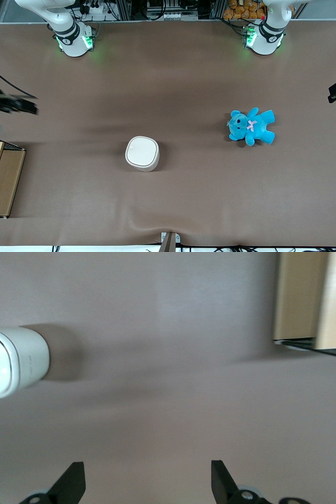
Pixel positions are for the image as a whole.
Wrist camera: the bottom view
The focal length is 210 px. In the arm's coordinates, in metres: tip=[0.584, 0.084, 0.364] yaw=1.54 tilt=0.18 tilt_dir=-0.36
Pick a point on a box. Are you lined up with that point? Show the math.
Box: at (305, 296)
Spot straight below the gripper: (168, 362)
Gap right in the picture ≈ 0.235 m
Gap up in the picture ≈ 0.130 m
Picture right, in the arm's axes = (cos(yaw), sin(yaw)) = (cos(1.54), sin(1.54)) = (0.031, 1.000)
Picture up, in the arm's axes = (-sin(yaw), cos(yaw)) = (-1.000, 0.031)
Move = gap right * picture right + gap up * picture up = 0.235 * (0.031, 1.000) + 0.130 * (-1.000, 0.031) = (-0.123, 0.239) m
Goal = tip + move = (0.584, 0.084) + (-0.123, 0.239) = (0.461, 0.323) m
Length of the move = sqrt((-0.123)^2 + 0.239^2) = 0.269 m
Lined up (within 0.02 m)? 0.269 >= 0.02, so no
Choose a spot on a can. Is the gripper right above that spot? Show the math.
Can: at (14, 363)
Spot straight below the gripper: (168, 362)
Gap right in the picture ≈ -0.278 m
Gap up in the picture ≈ 0.028 m
Picture right, in the arm's axes = (cos(yaw), sin(yaw)) = (cos(1.54), sin(1.54)) = (0.031, 1.000)
Picture up, in the arm's axes = (-sin(yaw), cos(yaw)) = (-1.000, 0.031)
Move = gap right * picture right + gap up * picture up = -0.278 * (0.031, 1.000) + 0.028 * (-1.000, 0.031) = (-0.037, -0.277) m
Goal = tip + move = (0.584, 0.084) + (-0.037, -0.277) = (0.547, -0.193) m
Length of the move = sqrt((-0.037)^2 + (-0.277)^2) = 0.279 m
Lined up (within 0.02 m)? 0.279 >= 0.02, so no
